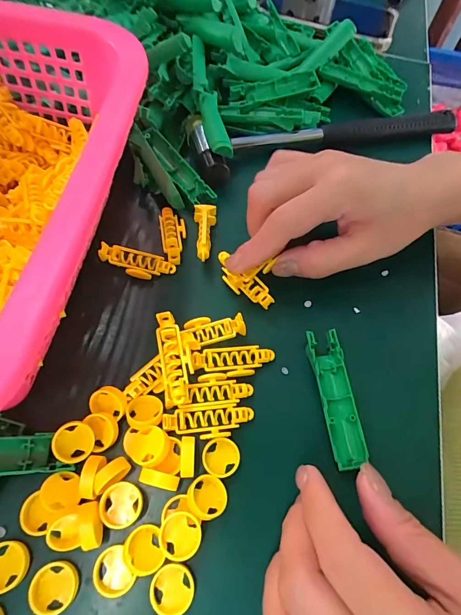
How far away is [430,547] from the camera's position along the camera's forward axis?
0.146 m

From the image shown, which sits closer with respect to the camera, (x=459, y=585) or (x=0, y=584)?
(x=459, y=585)

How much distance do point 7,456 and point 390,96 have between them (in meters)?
0.393

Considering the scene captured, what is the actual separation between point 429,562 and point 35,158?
31.6 centimetres

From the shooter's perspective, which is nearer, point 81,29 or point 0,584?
point 0,584

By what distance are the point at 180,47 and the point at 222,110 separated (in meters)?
0.059

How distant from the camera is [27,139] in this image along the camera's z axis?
0.799 feet

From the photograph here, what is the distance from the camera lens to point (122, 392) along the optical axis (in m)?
0.193

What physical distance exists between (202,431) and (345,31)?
35.9 cm

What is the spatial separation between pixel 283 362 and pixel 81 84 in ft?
0.740

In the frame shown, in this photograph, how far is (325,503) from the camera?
0.149 m

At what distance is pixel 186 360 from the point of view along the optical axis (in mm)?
194

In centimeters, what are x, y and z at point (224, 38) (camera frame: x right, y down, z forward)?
(-0.5, -22.5, 30.0)

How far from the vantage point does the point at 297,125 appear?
29.5 cm

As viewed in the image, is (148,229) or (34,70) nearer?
(34,70)

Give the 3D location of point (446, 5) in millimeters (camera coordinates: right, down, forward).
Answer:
(610, -853, 1011)

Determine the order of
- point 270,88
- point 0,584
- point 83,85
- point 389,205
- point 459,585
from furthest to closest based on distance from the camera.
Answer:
point 270,88 > point 83,85 > point 389,205 > point 0,584 > point 459,585

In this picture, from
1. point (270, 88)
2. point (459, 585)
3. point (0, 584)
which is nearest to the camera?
point (459, 585)

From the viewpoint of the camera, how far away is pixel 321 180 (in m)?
0.200

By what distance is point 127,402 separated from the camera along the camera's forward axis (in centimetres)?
19.5

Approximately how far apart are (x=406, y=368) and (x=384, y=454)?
0.057 metres

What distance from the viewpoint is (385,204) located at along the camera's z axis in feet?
0.650

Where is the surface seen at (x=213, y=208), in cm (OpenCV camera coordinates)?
(-1.2, -7.1, 25.9)
